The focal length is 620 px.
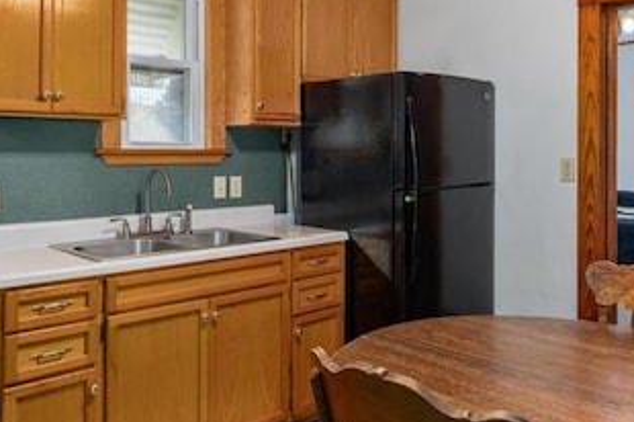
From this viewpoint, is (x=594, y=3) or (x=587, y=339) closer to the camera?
(x=587, y=339)

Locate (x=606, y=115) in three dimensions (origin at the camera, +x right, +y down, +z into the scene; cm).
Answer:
(138, -46, 283)

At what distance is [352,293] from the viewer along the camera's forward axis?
10.1 feet

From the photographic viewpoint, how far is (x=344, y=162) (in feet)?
10.2

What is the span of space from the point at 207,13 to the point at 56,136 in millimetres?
962

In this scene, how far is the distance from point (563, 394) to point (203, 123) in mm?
2252

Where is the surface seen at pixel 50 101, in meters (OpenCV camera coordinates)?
(-1.03, -0.43, 2.44)

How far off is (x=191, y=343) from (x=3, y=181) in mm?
997

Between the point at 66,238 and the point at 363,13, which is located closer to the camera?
the point at 66,238

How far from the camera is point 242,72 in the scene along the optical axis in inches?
121

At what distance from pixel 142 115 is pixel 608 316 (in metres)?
2.21

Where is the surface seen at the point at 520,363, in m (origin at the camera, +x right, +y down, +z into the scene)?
(0.51, 0.38, 1.56)

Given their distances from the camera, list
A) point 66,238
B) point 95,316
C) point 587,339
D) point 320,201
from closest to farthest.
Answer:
point 587,339
point 95,316
point 66,238
point 320,201

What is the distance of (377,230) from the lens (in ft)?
9.71

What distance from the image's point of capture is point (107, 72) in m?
2.59

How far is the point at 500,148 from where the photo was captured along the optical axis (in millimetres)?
3261

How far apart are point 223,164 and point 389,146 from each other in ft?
3.01

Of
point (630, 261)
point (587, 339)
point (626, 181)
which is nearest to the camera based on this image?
point (587, 339)

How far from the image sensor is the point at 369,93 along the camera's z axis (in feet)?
9.68

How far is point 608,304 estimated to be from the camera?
195 centimetres

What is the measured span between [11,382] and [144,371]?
0.46 meters

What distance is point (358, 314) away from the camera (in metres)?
3.06

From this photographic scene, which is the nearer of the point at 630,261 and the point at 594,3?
the point at 594,3
